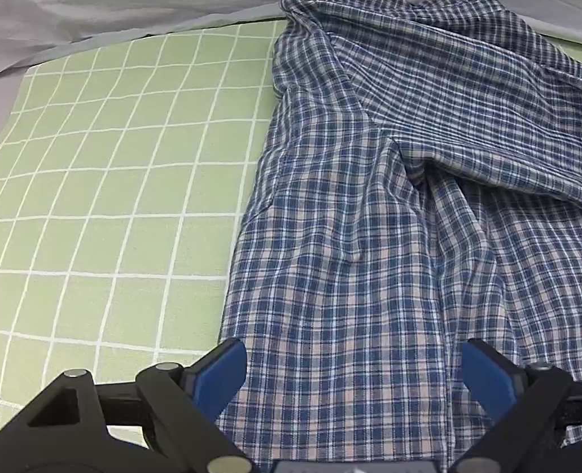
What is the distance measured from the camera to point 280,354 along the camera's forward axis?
0.632 feet

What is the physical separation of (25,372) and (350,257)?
0.213 meters

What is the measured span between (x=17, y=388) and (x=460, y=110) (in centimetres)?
36.4

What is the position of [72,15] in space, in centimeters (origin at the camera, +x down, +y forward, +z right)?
(-25.8, 40.2, -26.9)

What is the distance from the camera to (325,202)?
233 mm

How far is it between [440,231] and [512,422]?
0.572ft

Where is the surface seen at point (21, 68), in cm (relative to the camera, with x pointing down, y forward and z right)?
(-22.0, 44.3, -36.7)

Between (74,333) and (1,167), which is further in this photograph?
(1,167)

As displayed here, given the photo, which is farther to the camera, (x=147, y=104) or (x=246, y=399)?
(x=147, y=104)

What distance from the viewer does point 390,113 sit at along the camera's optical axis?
272 mm

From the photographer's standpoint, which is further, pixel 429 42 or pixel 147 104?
pixel 147 104

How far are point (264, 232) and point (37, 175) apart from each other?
0.222 meters

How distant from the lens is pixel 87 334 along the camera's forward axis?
0.749 ft

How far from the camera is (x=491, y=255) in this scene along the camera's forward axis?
203 millimetres

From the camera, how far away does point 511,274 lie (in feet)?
0.729

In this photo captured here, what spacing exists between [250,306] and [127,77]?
29.6 centimetres

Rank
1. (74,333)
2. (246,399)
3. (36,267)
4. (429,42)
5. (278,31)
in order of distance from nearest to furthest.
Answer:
(246,399)
(74,333)
(36,267)
(429,42)
(278,31)

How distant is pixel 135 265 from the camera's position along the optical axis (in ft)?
0.832

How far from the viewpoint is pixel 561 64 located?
0.328m

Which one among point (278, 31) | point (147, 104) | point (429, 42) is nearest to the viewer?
point (429, 42)

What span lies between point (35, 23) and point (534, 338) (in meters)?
0.597

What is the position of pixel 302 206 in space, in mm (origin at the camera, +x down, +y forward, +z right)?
(-16, 233, 6)

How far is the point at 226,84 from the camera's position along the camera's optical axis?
0.355 meters
